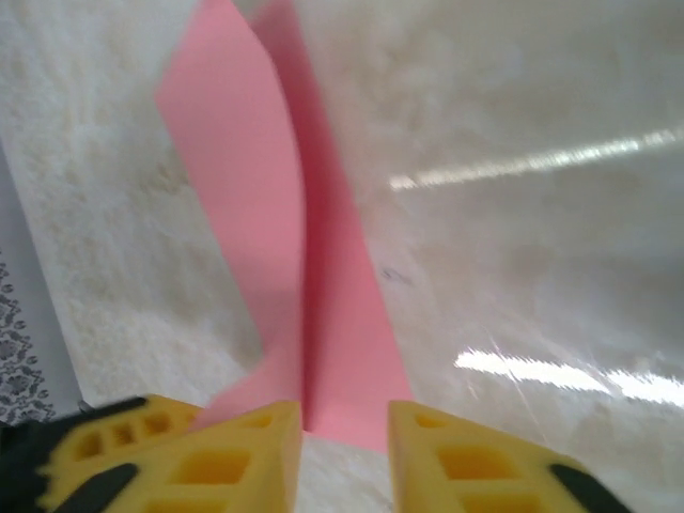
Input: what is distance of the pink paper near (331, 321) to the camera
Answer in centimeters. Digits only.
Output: 18.2
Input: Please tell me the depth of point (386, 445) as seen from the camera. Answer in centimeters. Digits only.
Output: 17.8
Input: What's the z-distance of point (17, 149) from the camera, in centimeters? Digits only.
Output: 52.1
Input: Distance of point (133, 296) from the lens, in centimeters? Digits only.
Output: 35.6
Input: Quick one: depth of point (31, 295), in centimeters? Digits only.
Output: 63.8
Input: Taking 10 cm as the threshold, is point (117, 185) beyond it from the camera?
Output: Yes
